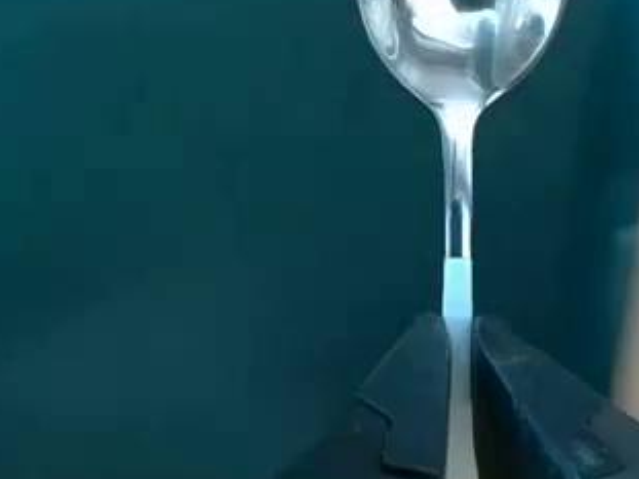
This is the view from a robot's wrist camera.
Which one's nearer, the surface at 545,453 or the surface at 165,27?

surface at 545,453

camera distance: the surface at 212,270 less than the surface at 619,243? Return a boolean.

False

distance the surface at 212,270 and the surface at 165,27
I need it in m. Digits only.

0.082

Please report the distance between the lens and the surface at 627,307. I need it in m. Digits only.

0.184

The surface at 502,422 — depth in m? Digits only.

0.078

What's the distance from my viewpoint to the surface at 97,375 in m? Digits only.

0.224

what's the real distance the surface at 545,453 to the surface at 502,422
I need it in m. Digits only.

0.015

